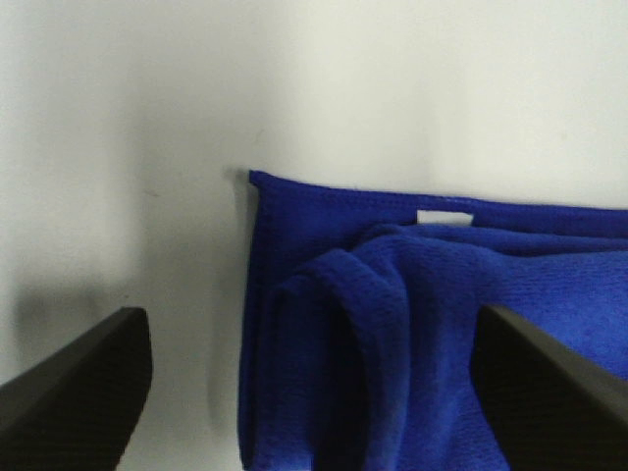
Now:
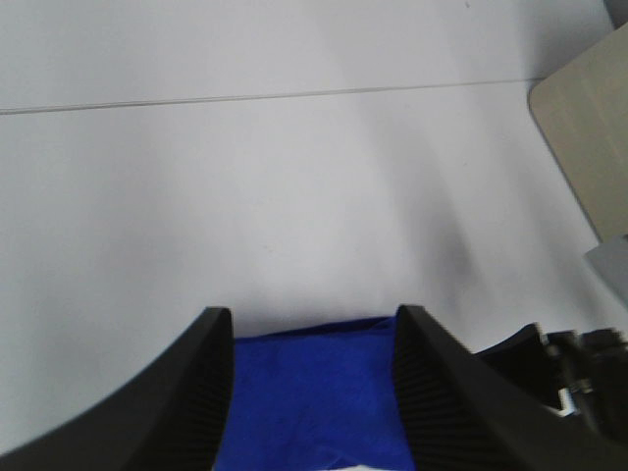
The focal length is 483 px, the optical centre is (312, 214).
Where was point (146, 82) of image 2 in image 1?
out of view
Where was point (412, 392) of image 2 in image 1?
on the gripper
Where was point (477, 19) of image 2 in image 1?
out of view
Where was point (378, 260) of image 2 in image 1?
out of view
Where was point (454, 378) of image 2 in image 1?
on the gripper
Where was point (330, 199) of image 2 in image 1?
out of view
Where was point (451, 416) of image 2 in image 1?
on the gripper
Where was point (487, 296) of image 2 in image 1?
out of view
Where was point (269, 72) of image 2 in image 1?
out of view
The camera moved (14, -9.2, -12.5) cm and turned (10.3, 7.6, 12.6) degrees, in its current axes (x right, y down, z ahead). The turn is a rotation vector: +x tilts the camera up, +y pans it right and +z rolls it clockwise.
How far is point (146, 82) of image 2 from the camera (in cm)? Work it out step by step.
In image 1: out of view, so can't triangulate
Depth by eye: about 36.4 cm
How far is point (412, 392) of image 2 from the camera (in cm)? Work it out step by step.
In image 1: it moves with the camera, so can't triangulate
Depth by eye: about 10.5 cm
